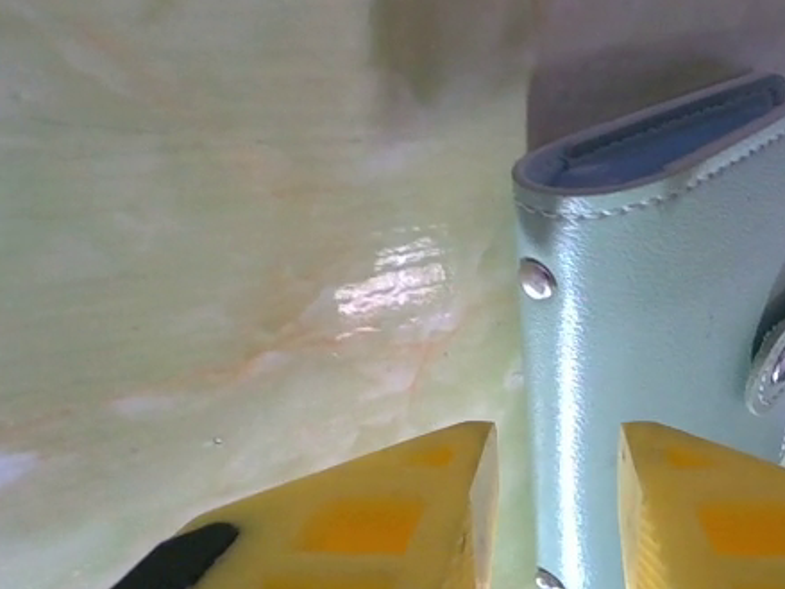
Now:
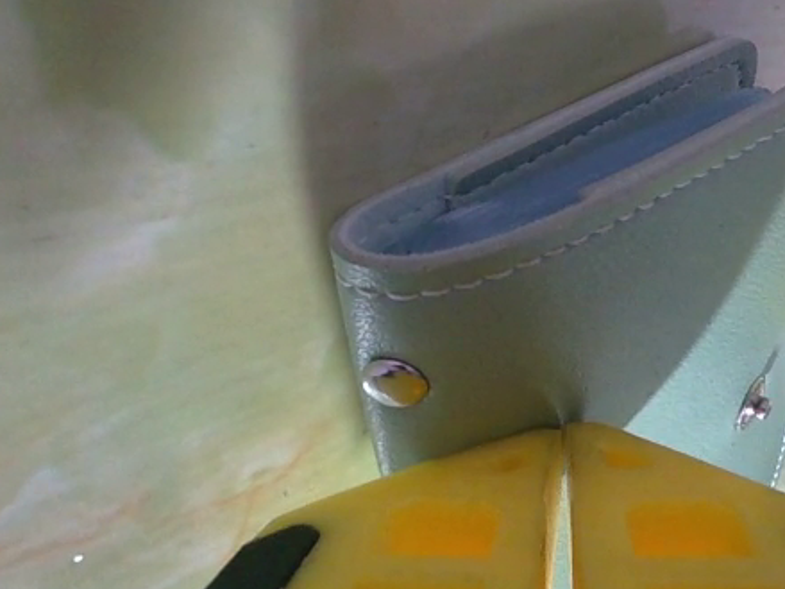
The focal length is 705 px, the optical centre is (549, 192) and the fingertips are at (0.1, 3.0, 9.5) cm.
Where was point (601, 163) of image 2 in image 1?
[670, 149]
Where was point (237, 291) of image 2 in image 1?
[441, 196]
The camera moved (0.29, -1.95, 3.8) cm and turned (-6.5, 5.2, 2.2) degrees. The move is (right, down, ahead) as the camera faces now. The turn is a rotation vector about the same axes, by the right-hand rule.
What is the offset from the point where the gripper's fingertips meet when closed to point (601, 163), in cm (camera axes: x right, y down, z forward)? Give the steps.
Same point in image 1: (670, 149)
Lens distortion: small
Corrected for the turn = (670, 149) rotated by (6.5, -5.2, -2.2) degrees = (603, 65)
Disparity in y = 65 - 163 = -98 px
Pixels from centre = 65 - 192 = -127 px
Depth = (focal length * move down - pixels from centre * move ahead) / disparity = (705 * (-1.95) - (-127) * 3.8) / (-98) = (-1374.75 - (-482.6)) / (-98) = -892.15 / (-98) = 9.1 cm
Right of the camera = (x - centre x) * depth / focal length = (601 - 549) * 9.1 / 705 = 0.7 cm
Down from the camera = (y - centre y) * depth / focal length = (163 - 192) * 9.1 / 705 = -0.4 cm
From the fingertips = (right, down, depth) - fingertips = (0.7, -0.4, 9.1) - (0.1, 3.0, 9.5) = (0.6, -3.4, -0.4) cm
Between the fingers? no
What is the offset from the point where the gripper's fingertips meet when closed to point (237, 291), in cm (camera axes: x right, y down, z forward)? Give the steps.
Same point in image 1: (441, 196)
Lens distortion: small
Corrected for the turn = (441, 196) rotated by (6.5, -5.2, -2.2) degrees = (372, 121)
Disparity in y = 121 - 291 = -170 px
Pixels from centre = 121 - 192 = -71 px
Depth = (focal length * move down - pixels from centre * move ahead) / disparity = (705 * (-1.95) - (-71) * 3.8) / (-170) = (-1374.75 - (-269.8)) / (-170) = -1104.95 / (-170) = 6.5 cm
Right of the camera = (x - centre x) * depth / focal length = (237 - 549) * 6.5 / 705 = -2.9 cm
Down from the camera = (y - centre y) * depth / focal length = (291 - 192) * 6.5 / 705 = 0.9 cm
From the fingertips = (right, down, depth) - fingertips = (-2.9, 0.9, 6.5) - (0.1, 3.0, 9.5) = (-3.0, -2.1, -3.0) cm
Between the fingers? no
